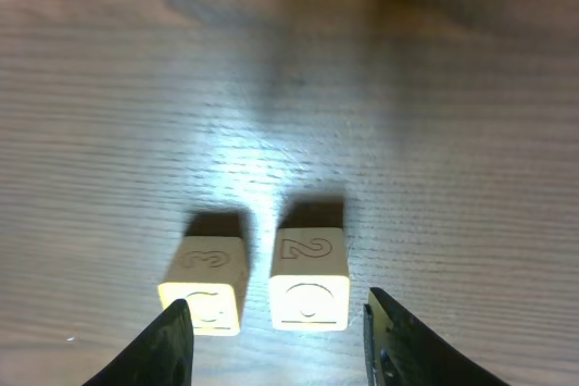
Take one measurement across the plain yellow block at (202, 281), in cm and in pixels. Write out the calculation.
Actual span ≈ 4.1 cm
Opposite edges: (202, 237), (202, 334)
Span in pixels = 334 − 237 = 97 px
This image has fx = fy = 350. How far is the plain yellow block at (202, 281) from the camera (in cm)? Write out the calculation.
Depth = focal length × actual span ÷ span in pixels = 350 × 4.1 ÷ 97 = 14.8 cm
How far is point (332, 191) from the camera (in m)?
0.143
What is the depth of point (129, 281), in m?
0.180
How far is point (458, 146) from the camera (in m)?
0.129
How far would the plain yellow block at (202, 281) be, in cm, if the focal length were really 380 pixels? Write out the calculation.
Depth = focal length × actual span ÷ span in pixels = 380 × 4.1 ÷ 97 = 16.1 cm
